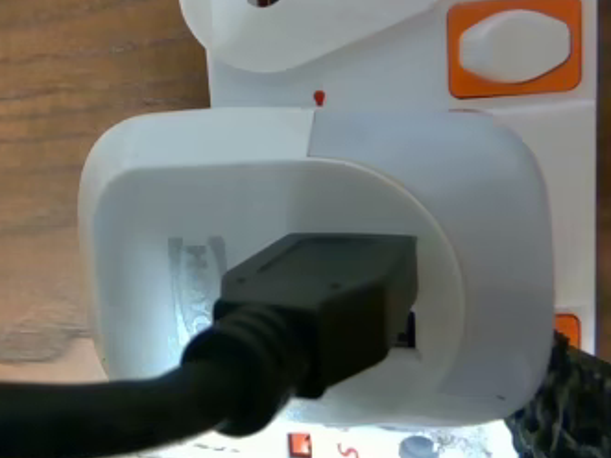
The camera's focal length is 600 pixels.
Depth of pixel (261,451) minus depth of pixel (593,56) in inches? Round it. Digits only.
1
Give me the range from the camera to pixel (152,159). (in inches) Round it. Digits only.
3
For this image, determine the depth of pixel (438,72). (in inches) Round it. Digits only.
4
